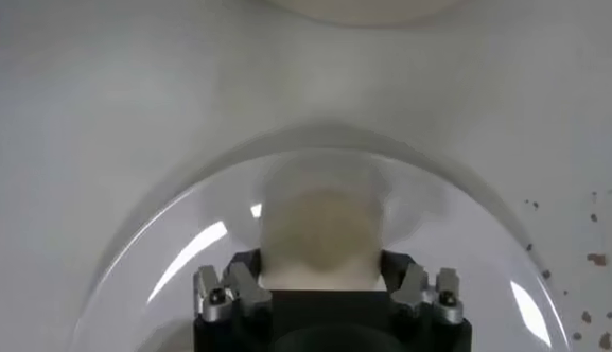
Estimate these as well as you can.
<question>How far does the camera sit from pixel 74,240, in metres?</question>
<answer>around 0.236 metres</answer>
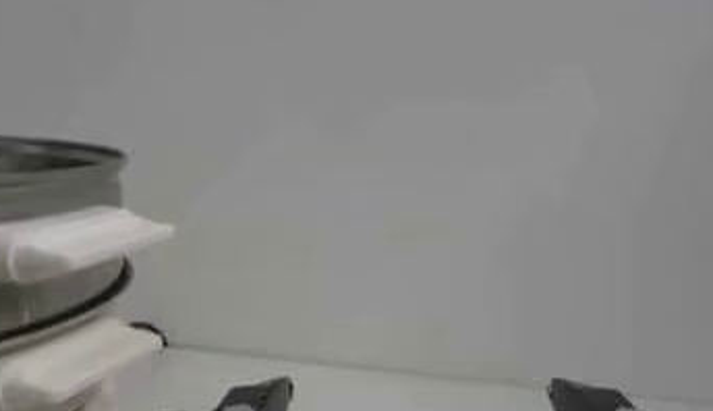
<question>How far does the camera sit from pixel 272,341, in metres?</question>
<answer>around 0.693 metres</answer>
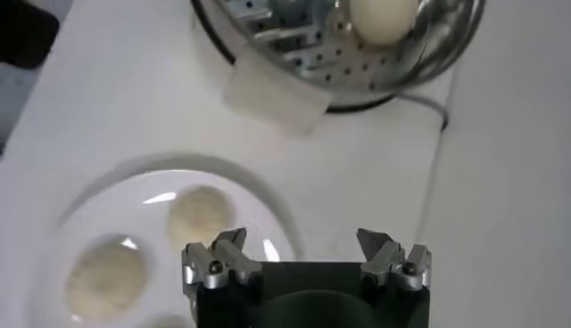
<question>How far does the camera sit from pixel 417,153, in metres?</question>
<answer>around 0.469 metres</answer>
